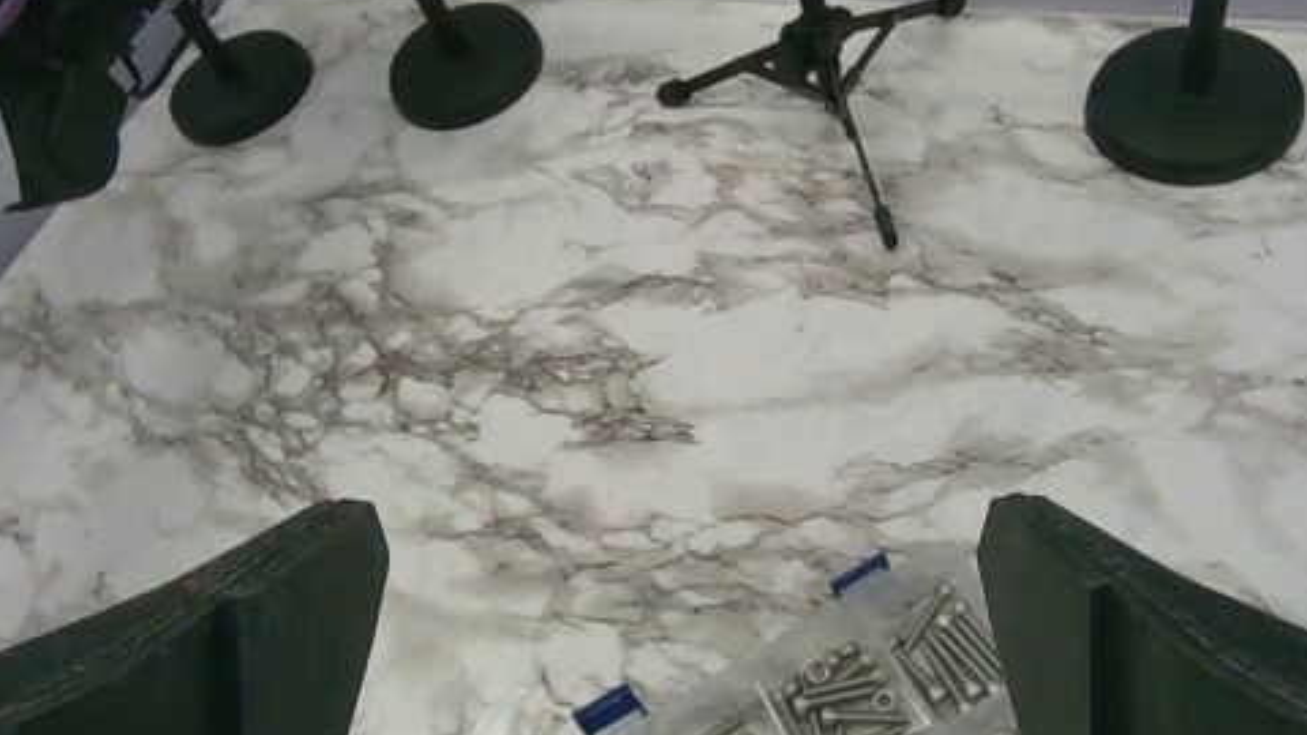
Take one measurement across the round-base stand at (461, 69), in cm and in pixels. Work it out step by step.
True span ~ 10.4 cm
Edges: (399, 106), (531, 29)
Span in the image = sqrt((531 - 399)**2 + (106 - 29)**2) = 153 px
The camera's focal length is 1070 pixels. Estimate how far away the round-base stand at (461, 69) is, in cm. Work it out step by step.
Depth = focal length * true span / span in the image = 1070 * 10.4 / 153 = 72.7 cm
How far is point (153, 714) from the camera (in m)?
0.089
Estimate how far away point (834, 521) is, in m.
0.500
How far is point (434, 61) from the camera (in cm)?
73.8
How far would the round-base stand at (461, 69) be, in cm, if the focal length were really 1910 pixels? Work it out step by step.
Depth = focal length * true span / span in the image = 1910 * 10.4 / 153 = 129.8 cm
